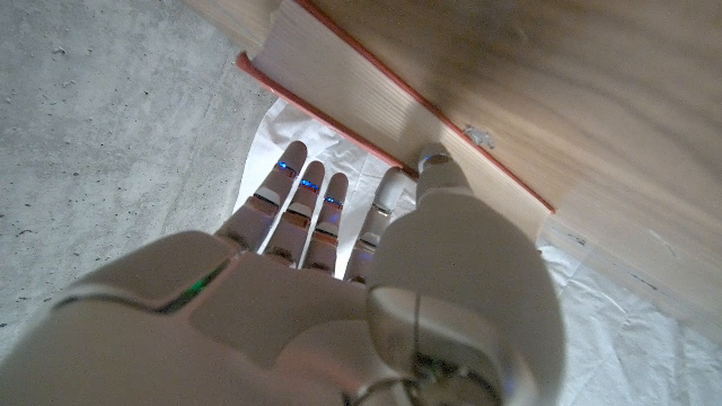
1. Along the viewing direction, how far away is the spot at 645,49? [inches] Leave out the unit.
1.7
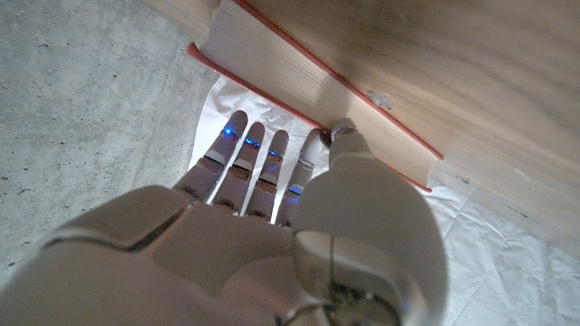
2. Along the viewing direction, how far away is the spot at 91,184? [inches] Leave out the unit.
20.1
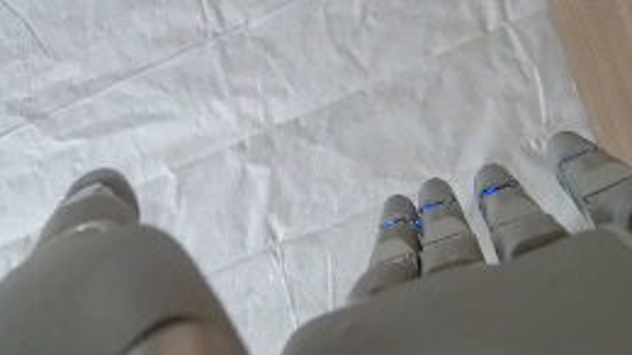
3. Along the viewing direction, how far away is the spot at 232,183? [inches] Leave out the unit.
23.7
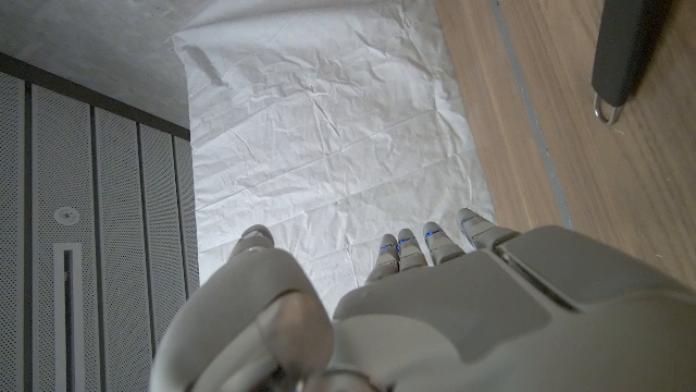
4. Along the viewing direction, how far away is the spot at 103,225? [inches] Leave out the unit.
43.8
